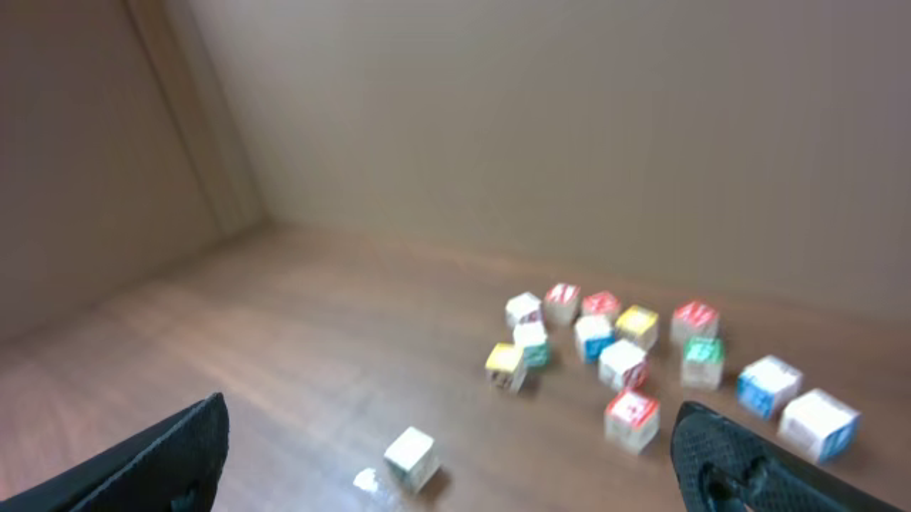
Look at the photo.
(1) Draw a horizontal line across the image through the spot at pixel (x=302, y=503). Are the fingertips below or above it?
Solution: Above.
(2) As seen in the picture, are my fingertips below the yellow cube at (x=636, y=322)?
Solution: Yes.
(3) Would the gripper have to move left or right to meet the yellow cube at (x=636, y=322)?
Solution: Right.
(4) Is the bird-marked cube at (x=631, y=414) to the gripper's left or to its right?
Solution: Right.
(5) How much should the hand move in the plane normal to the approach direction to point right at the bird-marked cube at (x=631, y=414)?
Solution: 143mm right, then 197mm down.
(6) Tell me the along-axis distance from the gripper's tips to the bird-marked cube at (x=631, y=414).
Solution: 210mm.
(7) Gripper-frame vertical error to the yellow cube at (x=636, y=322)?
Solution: 184mm down.
